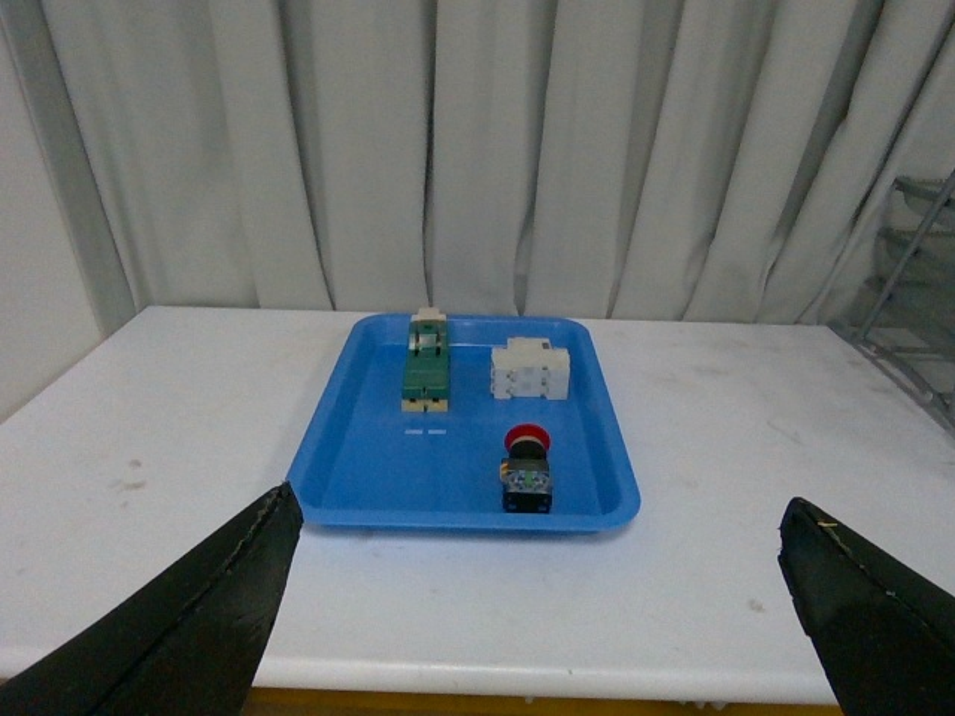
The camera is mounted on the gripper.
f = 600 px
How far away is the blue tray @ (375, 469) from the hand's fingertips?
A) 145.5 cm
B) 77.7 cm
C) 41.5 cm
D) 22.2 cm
C)
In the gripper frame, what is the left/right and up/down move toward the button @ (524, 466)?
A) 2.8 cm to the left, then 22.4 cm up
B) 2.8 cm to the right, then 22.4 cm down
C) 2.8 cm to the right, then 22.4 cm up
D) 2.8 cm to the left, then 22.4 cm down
B)
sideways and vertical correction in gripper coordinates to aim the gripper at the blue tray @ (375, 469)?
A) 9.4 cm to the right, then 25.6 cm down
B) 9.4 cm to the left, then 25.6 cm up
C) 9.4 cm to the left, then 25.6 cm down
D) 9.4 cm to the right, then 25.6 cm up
C)
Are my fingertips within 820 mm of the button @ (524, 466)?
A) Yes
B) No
A)
